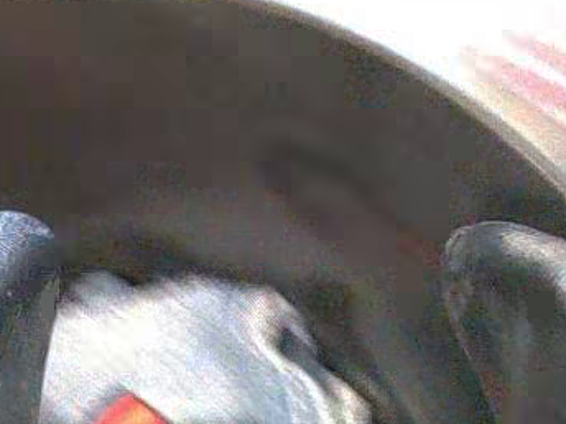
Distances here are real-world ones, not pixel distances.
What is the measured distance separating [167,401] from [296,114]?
0.379ft

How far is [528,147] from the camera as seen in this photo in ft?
0.44

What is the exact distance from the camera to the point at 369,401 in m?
0.25

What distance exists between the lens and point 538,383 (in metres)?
0.08

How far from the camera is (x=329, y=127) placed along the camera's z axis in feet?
0.60

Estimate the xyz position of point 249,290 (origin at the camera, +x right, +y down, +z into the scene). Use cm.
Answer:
(-1.4, 3.0, 26.3)

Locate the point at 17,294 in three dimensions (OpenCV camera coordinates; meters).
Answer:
(-0.029, 0.009, 0.072)

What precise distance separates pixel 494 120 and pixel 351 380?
0.467 ft

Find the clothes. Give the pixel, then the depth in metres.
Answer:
(203, 359), 0.247 metres

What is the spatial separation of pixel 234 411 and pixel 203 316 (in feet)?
0.12

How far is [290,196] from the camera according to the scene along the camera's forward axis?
225mm

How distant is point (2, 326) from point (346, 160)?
13.3 centimetres

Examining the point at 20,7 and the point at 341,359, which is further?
the point at 341,359

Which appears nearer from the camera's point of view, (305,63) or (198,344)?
(305,63)

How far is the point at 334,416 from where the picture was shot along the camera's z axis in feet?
0.80

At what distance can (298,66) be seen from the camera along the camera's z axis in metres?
0.17

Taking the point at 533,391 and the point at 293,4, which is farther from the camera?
the point at 293,4

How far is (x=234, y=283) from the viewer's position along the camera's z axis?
0.865ft
